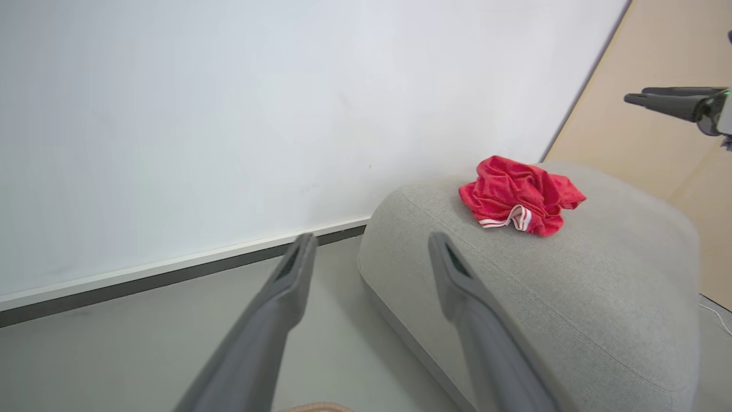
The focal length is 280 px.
Q: The surface at (x=639, y=324) is how far from the camera? A rough figure will do.
A: approx. 35 centimetres
Q: In this picture, how far from the camera is the surface at (x=102, y=121)? A rough figure will do.
A: approx. 41 centimetres
Q: What depth does the camera see the surface at (x=305, y=49) at? A rough figure will do.
A: approx. 53 centimetres
Q: The surface at (x=609, y=82) from the surface at (x=639, y=241), distance? A rough figure will do.
A: approx. 110 centimetres
Q: What's the distance to the surface at (x=639, y=241) from the camera position? A rough figure will do.
A: approx. 51 centimetres
Q: depth from camera for the surface at (x=366, y=316)
A rough figure will do.
A: approx. 69 centimetres
Q: Find the distance between the surface at (x=609, y=82) and the camera. A rough figure will do.
A: approx. 119 centimetres
Q: Any idea how far the surface at (x=366, y=316) is from the surface at (x=163, y=345)? A rough figure will do.
A: approx. 43 centimetres
